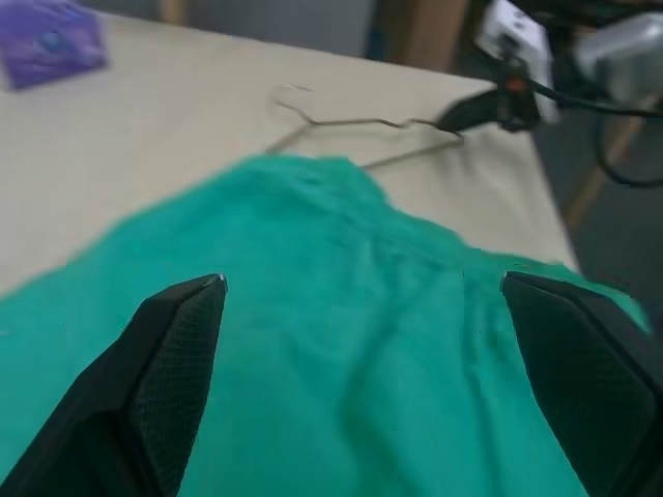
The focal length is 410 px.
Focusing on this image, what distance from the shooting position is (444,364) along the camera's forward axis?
199mm

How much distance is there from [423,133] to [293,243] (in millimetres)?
259

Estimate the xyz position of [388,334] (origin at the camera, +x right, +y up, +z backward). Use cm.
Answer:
(2.9, -4.3, -20.7)

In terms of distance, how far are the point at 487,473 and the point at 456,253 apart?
0.128 meters

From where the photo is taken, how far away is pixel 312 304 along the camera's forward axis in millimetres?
216

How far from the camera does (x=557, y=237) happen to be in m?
0.325

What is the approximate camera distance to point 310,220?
264mm

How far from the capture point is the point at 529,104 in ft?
1.124

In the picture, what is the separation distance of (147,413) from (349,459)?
116mm

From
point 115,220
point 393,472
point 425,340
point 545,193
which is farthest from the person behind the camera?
point 545,193

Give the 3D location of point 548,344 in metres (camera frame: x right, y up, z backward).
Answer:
(0.045, -0.019, -0.084)

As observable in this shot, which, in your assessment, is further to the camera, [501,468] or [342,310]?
[342,310]

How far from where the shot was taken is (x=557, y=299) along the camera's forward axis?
8.1cm

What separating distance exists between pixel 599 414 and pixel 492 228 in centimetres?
27.3

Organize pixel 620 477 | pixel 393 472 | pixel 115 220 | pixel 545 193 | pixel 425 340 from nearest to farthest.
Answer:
1. pixel 620 477
2. pixel 393 472
3. pixel 425 340
4. pixel 115 220
5. pixel 545 193

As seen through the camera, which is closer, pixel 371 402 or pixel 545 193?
pixel 371 402

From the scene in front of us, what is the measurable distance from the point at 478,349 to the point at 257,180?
0.166m

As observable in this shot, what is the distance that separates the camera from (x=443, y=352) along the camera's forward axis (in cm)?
20.4

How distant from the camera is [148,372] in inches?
2.49

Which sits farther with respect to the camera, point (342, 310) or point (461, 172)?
point (461, 172)

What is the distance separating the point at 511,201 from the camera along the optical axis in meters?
0.358

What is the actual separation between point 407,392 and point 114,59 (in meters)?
0.548

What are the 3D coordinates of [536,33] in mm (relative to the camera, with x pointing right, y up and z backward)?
(166, 176, -326)
